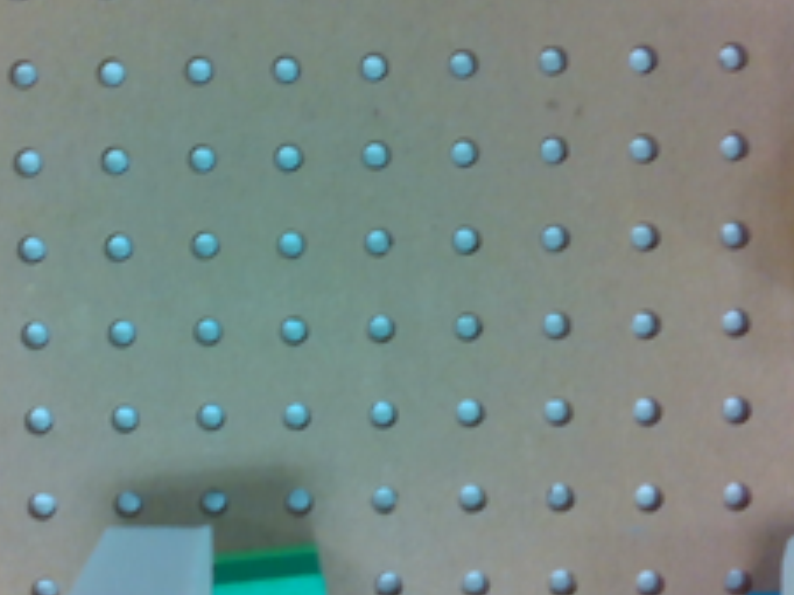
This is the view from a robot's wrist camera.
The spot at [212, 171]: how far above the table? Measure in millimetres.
0 millimeters
